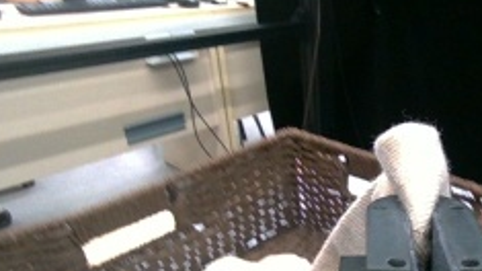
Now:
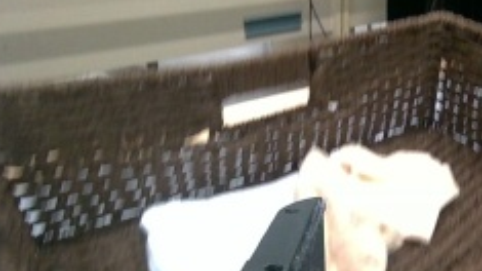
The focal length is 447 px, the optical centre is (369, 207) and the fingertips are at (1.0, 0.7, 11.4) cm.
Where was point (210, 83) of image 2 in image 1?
[68, 232]
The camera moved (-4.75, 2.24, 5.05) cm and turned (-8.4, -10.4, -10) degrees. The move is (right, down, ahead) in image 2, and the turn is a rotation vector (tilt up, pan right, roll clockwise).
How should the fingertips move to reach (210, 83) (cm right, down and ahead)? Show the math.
Same point in image 1: (68, 232)
Lens distortion: small
Corrected for the turn = (68, 232) rotated by (8.4, 10.4, 10) degrees = (177, 126)
Shift in y = 126 - 83 = 43 px
Pixels from centre = 126 - 207 = -81 px
Depth = (focal length · move down - pixels from centre · move ahead) / shift = (447 · 2.24 - (-81) · 5.05) / 43 = (1001.28 - (-409.05)) / 43 = 1410.33 / 43 = 32.8 cm
Right of the camera ≈ -11.8 cm
Down from the camera ≈ -9.2 cm
Offset = (right, down, depth) - fingertips = (-11.8, -9.2, 32.8) - (1.0, 0.7, 11.4) = (-12.8, -9.9, 21.4) cm
Between the fingers? no
